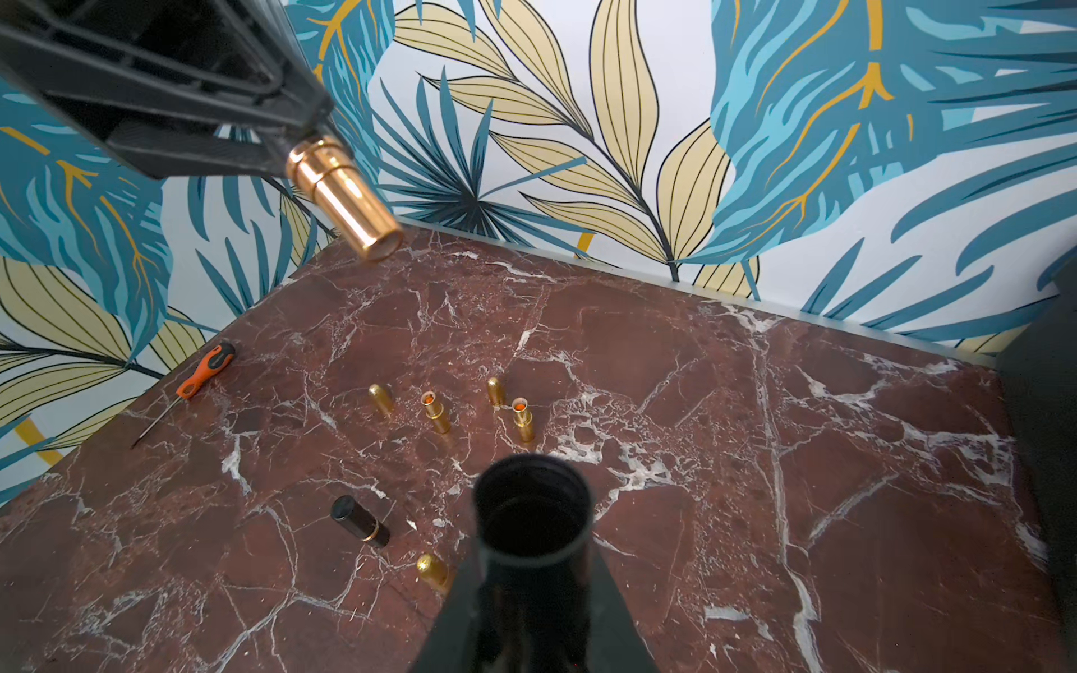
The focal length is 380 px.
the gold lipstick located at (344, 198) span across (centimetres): 1.6
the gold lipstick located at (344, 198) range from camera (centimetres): 12.0
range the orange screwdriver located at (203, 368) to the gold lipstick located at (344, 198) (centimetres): 57.5
